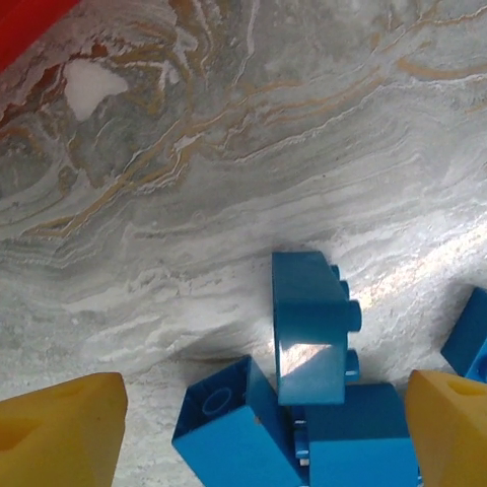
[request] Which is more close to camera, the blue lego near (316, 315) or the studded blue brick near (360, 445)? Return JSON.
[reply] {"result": "blue lego"}
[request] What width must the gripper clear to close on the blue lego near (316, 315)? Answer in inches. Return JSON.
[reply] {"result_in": 1.0}
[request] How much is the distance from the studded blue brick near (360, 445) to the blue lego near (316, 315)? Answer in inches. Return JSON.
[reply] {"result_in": 2.5}
